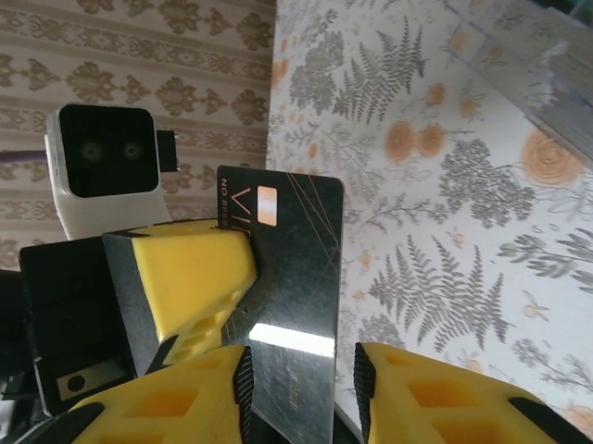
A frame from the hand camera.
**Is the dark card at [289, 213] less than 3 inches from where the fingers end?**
Yes

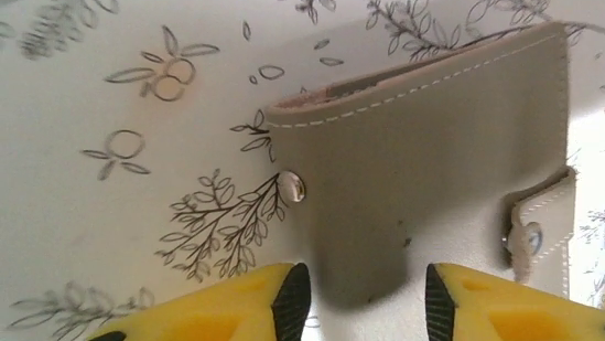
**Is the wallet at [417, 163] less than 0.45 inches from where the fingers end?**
No

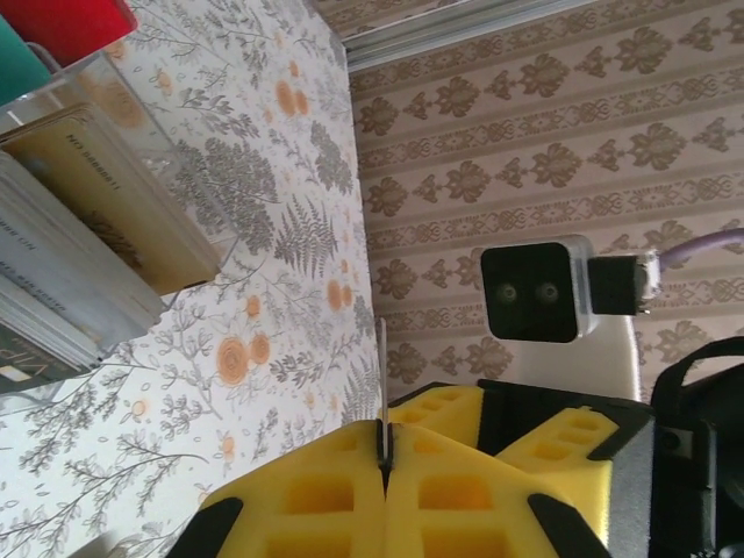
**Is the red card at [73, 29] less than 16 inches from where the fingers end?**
Yes

